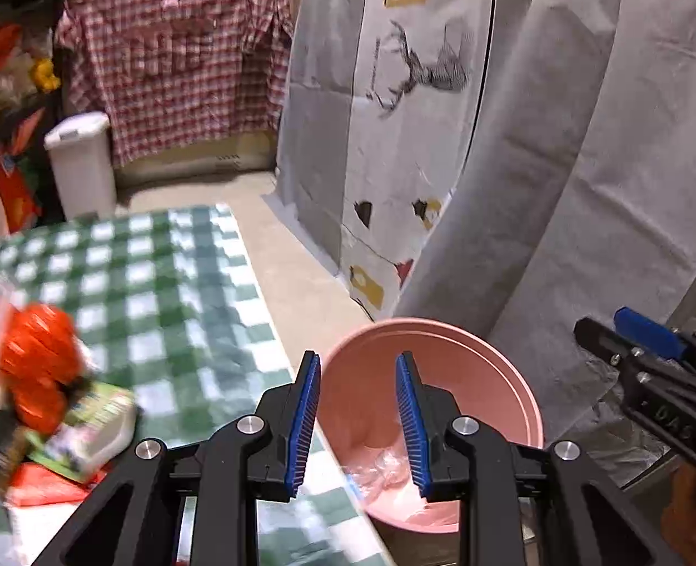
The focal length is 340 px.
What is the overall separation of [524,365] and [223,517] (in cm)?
45.1

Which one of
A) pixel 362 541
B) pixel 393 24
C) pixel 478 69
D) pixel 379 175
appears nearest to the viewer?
pixel 362 541

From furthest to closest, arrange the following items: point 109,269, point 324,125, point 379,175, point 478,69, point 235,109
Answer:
1. point 235,109
2. point 324,125
3. point 379,175
4. point 478,69
5. point 109,269

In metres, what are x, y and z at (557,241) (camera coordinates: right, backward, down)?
(0.251, -0.352, -0.049)

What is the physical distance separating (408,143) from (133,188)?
1.105 meters

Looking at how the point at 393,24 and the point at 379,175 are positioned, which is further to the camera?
the point at 379,175

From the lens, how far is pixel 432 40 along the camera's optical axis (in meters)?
0.421

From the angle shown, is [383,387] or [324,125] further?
[324,125]

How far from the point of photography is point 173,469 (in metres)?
0.066

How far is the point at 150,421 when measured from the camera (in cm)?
22.5

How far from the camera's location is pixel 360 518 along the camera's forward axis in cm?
19.8

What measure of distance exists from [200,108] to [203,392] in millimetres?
1090

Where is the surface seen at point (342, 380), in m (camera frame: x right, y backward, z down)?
(-0.007, -0.390, 0.115)

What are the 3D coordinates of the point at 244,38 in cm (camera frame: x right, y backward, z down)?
(-35.5, -89.1, -81.2)

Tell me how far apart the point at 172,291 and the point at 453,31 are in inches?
20.19

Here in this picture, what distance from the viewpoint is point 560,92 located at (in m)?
0.285

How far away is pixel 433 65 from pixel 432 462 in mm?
542

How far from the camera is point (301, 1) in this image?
2.744 feet

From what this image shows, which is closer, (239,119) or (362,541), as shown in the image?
(362,541)

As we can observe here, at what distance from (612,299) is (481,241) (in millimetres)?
184

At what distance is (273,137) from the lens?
1.216 metres

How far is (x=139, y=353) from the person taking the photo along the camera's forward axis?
0.888ft

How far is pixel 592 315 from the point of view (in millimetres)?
313
